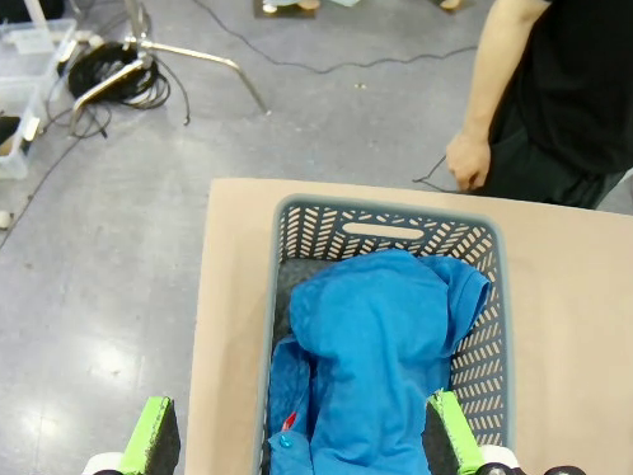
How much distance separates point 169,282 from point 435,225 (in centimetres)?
107.3

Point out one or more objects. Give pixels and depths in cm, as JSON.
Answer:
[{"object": "blue garment", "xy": [366, 382], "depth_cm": 39.3}]

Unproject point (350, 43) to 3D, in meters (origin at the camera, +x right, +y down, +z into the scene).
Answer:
(0.157, -0.852, 1.910)

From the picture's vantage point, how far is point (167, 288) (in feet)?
4.39

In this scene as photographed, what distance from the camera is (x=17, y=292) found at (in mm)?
1258

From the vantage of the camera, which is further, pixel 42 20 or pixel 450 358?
pixel 42 20

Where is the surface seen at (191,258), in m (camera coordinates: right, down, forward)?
(-0.386, 0.064, 1.391)

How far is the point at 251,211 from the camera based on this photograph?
544 millimetres

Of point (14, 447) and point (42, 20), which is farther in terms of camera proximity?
point (42, 20)

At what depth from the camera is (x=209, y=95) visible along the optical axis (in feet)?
5.52

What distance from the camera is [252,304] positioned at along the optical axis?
499mm

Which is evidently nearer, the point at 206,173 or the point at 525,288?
the point at 525,288

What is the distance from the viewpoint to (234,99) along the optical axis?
1.69m

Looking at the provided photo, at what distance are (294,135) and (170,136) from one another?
447mm

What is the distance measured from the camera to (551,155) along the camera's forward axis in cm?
74.1

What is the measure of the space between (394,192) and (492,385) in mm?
279

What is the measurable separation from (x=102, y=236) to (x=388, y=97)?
47.41 inches

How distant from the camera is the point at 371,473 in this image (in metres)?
0.36
